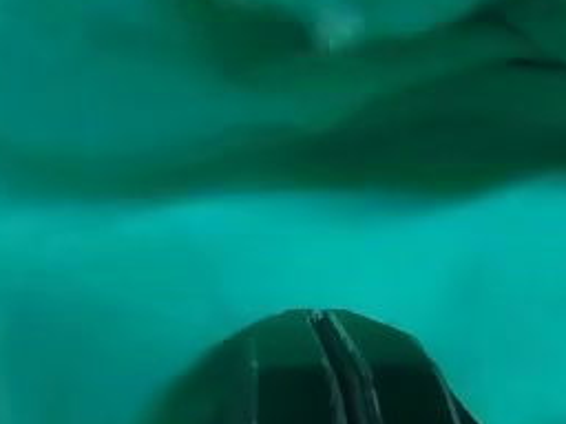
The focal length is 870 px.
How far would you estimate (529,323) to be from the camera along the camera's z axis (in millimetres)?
101

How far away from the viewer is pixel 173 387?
0.090m

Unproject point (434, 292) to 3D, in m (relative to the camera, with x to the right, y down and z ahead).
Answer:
(0.018, 0.010, 0.103)

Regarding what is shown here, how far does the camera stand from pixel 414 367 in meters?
0.076

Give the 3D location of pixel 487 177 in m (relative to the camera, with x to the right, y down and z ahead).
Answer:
(0.025, -0.004, 0.110)

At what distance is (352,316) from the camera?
8.3cm

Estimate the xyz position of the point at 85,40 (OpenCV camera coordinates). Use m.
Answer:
(-0.022, -0.019, 0.095)

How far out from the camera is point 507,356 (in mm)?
99

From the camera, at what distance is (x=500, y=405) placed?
0.096m

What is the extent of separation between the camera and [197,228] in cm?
10.8

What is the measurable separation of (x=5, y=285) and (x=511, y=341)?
0.057 meters

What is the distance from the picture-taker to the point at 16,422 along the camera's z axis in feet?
0.278

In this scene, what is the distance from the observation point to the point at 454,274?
10.4 cm
